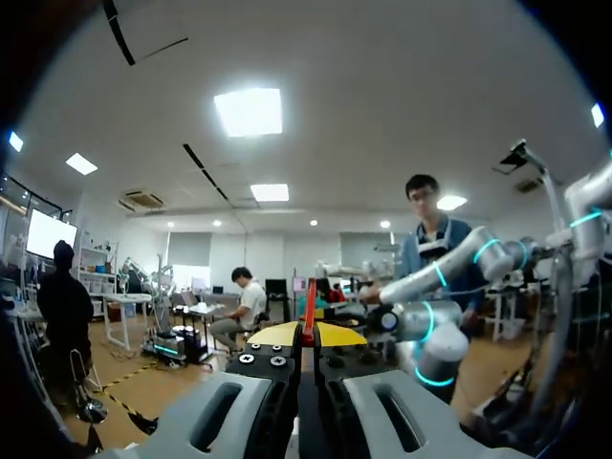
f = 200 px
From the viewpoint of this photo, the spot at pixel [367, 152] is 2.3m away.
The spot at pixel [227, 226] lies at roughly 5.0m from the camera.
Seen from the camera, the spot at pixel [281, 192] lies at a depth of 3.3m.
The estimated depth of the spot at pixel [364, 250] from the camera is 5.5m.
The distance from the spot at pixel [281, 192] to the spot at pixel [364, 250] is 3.1m.
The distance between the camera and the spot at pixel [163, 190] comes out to 2.8m.
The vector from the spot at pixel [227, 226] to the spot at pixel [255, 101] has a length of 4.0m.
